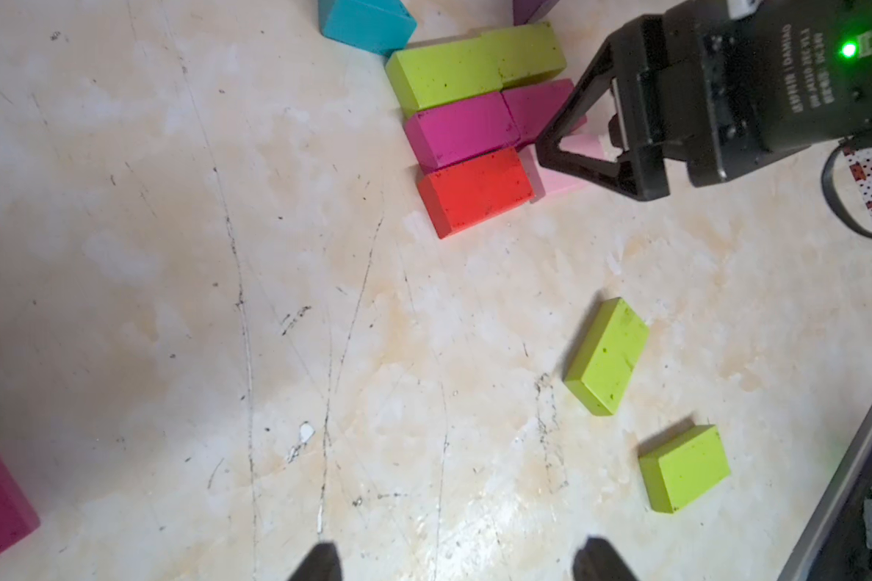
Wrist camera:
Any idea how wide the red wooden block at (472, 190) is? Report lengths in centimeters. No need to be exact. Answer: 3 centimeters
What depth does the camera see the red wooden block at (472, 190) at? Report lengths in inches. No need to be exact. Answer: 10 inches
